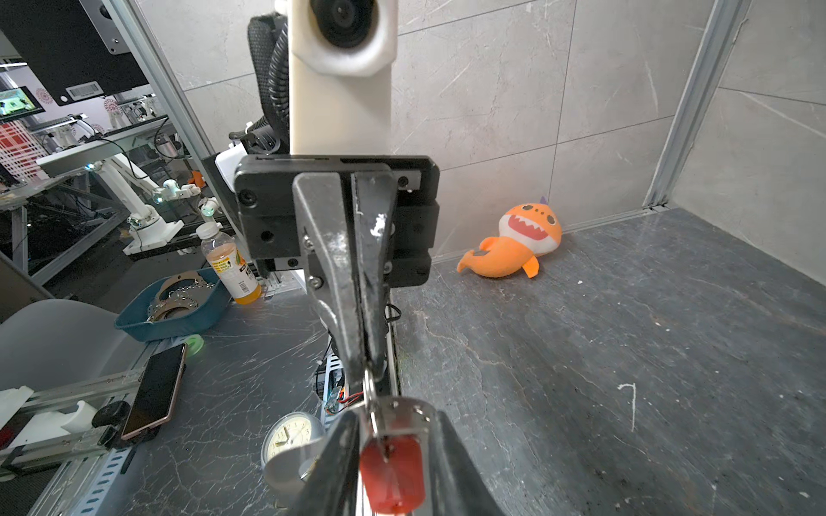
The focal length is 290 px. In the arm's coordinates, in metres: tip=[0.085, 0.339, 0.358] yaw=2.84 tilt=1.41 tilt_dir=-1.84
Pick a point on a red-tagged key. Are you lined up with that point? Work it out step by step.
Red-tagged key: at (390, 474)
Where the gripper would land if it went straight down: below the picture
Gap right in the picture ~ -0.002 m
Gap up in the picture ~ -0.012 m (as if seen from straight overhead; perspective puts the point's pixel above the landing spot)
Picture right, in the arm's axes = (cos(yaw), sin(yaw)) = (cos(2.84), sin(2.84)) = (-0.955, 0.297)
Picture up, in the arm's axes = (-sin(yaw), cos(yaw)) = (-0.297, -0.955)
Move = gap right * picture right + gap up * picture up = -0.002 * (-0.955, 0.297) + (-0.012) * (-0.297, -0.955) = (0.005, 0.011) m
Target = tip + move = (0.085, 0.339) + (0.005, 0.011) = (0.090, 0.350) m
Distance to move = sqrt(0.005**2 + 0.011**2) = 0.012 m
Lined up (within 0.02 m)? 0.012 < 0.02, so yes
